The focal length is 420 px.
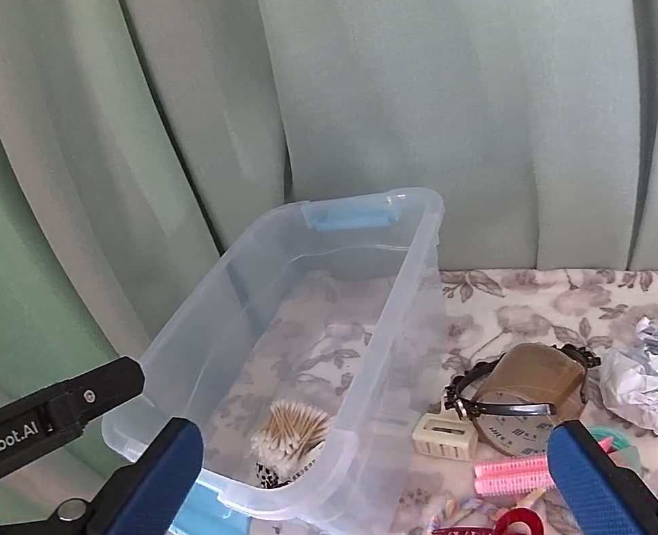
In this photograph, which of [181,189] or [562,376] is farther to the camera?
[181,189]

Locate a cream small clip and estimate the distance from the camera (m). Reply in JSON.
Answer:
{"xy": [445, 438], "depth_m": 0.304}

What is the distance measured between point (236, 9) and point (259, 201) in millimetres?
219

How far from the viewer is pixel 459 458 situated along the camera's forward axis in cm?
30.6

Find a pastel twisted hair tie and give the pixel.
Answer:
(449,523)

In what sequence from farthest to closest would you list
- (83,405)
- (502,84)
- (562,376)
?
1. (502,84)
2. (562,376)
3. (83,405)

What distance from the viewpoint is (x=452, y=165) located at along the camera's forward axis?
0.386 metres

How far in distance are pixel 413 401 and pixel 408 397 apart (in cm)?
1.8

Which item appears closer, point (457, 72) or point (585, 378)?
point (585, 378)

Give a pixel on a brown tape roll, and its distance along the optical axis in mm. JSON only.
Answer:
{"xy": [533, 387], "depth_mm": 249}

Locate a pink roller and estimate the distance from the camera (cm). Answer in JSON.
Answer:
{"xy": [508, 481], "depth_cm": 24.0}

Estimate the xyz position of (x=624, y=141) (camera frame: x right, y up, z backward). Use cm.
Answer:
(25.0, 11.6, -28.0)

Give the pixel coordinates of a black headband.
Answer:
[472,394]

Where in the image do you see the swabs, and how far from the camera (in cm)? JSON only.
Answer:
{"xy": [290, 431], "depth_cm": 33.3}

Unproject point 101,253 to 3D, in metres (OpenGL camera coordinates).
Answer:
(-0.216, 0.016, -0.351)

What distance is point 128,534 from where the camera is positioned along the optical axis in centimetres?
6.3

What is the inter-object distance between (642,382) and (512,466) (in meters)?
0.122

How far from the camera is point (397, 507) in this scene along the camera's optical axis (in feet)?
0.963

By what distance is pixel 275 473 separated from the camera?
31.8 cm

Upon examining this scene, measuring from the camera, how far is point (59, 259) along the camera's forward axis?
12.54 inches

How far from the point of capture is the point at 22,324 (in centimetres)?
34.5

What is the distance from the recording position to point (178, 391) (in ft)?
1.086

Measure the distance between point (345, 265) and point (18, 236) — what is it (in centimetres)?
34.8
